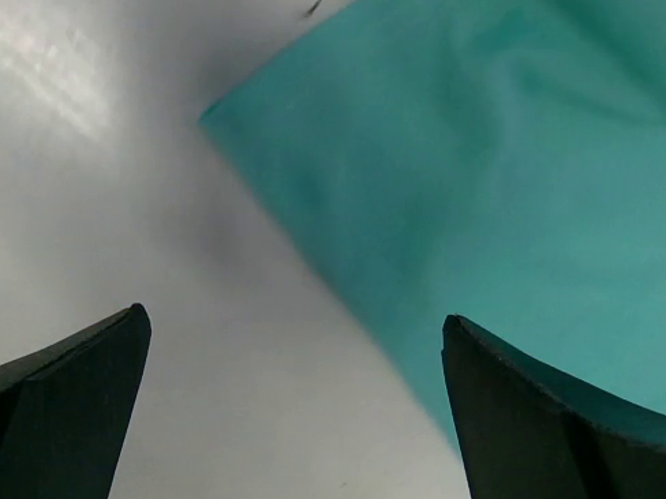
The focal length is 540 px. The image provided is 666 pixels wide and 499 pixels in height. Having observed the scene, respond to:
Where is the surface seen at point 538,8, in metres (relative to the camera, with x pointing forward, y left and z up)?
(0.195, -0.074, 0.086)

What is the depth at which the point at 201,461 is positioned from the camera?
26.8 cm

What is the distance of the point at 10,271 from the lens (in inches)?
7.92

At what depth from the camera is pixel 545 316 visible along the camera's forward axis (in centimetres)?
26.5

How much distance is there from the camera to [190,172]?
197mm

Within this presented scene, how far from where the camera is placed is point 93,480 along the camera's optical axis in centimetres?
11.2

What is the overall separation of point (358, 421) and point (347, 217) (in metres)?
0.118

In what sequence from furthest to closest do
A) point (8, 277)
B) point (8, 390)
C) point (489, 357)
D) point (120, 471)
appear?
point (120, 471)
point (8, 277)
point (489, 357)
point (8, 390)

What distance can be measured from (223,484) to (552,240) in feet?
0.677

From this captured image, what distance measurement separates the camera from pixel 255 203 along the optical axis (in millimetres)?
208

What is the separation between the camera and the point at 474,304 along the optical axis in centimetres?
25.3

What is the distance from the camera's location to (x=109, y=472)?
0.122m

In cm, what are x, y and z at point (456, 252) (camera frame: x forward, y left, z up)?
(23.7, -5.4, -0.2)

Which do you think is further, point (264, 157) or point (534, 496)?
point (264, 157)

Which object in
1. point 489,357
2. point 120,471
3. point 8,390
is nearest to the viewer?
point 8,390

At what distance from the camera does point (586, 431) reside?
2.89 inches

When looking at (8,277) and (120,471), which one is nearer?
(8,277)

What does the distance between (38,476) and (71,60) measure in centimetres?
13.5

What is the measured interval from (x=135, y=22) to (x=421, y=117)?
4.16 inches

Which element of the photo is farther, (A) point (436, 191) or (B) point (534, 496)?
(A) point (436, 191)

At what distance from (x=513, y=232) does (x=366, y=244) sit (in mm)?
67

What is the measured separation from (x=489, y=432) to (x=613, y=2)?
0.170 metres

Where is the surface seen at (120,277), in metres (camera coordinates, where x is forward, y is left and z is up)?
(0.212, 0.085, -0.011)
